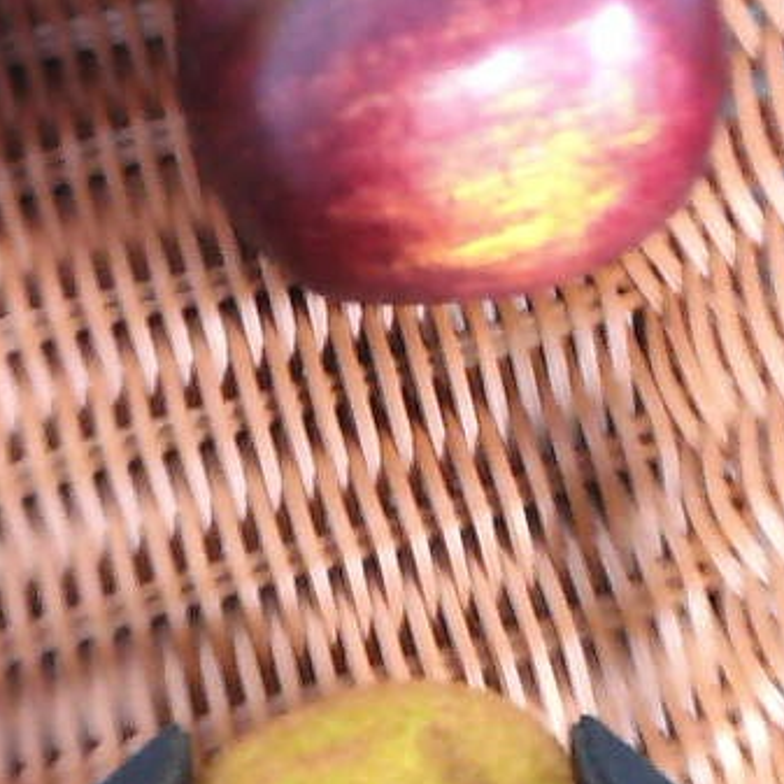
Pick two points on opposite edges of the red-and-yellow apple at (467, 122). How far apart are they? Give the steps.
Actual size ≈ 6.2 cm
Opposite edges: (187, 122), (715, 122)
Size in pixels = 715 - 187 = 528 px
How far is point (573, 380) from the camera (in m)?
0.165
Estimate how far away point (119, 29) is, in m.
0.161
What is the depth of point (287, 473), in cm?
15.9
